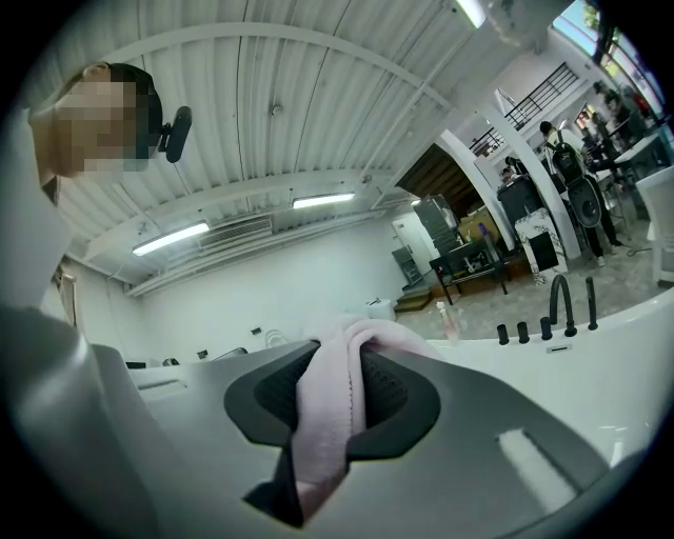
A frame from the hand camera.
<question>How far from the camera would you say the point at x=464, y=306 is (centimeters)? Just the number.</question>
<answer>201.0</answer>
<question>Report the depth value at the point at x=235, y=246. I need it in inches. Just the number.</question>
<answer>99.8</answer>
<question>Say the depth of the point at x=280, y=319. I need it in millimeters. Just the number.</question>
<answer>2865</answer>
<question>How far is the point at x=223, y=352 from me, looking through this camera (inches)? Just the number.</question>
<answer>90.2</answer>
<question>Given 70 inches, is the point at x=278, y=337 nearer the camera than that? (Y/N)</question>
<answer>N</answer>
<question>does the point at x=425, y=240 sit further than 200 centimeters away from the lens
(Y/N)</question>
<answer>Y</answer>
